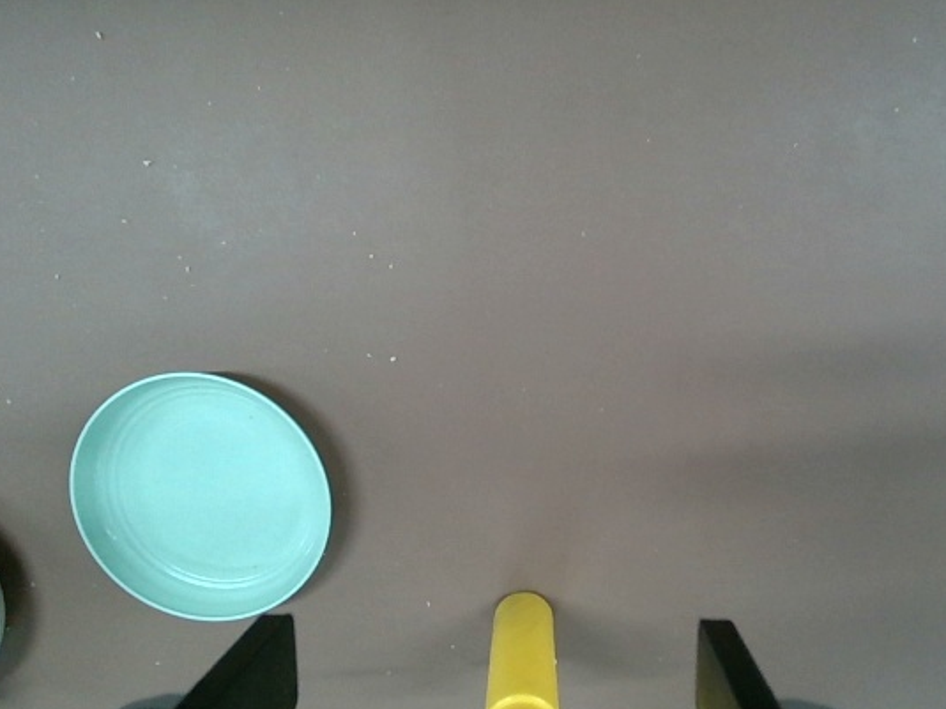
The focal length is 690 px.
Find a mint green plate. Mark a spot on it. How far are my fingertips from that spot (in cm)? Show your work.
Where the fingertips would meet: pixel (504, 633), depth: about 16.4 cm
Mint green plate: pixel (200, 501), depth: about 53.6 cm
Forward = object depth - fingertip depth = 53.6 - 16.4 = 37.2 cm
Right of the fingertips: about -26.4 cm
Down from the fingertips: about 3.2 cm
Total distance = sqrt(forward^2 + right^2 + down^2) = sqrt(37.2^2 + (-26.4)^2 + 3.2^2) = 45.7 cm
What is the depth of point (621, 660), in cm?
56.2
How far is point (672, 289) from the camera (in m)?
0.501
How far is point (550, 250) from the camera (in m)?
0.497
